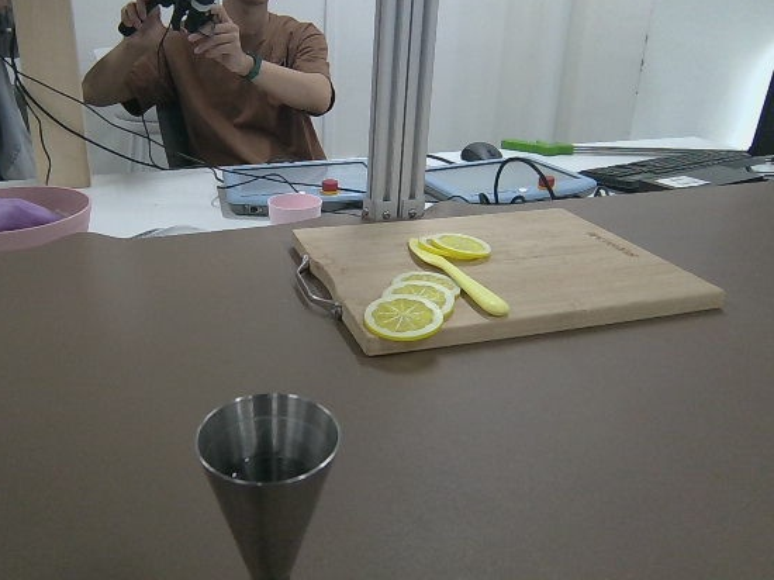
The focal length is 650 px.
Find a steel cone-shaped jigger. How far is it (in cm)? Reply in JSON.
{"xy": [265, 446], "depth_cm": 23.1}
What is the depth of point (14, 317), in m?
0.529
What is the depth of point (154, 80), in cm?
158.0
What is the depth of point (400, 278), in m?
0.559
